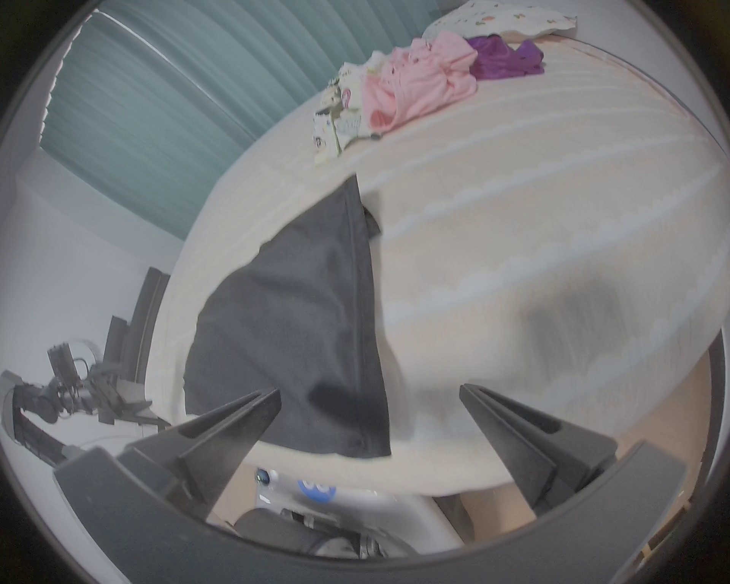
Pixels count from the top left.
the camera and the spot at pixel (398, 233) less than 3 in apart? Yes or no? no
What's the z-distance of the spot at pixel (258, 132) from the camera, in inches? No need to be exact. 44 in
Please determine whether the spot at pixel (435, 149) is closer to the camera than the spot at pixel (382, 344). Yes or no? no
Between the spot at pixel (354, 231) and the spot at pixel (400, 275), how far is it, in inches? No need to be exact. 2 in
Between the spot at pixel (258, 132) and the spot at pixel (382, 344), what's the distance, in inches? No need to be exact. 71 in
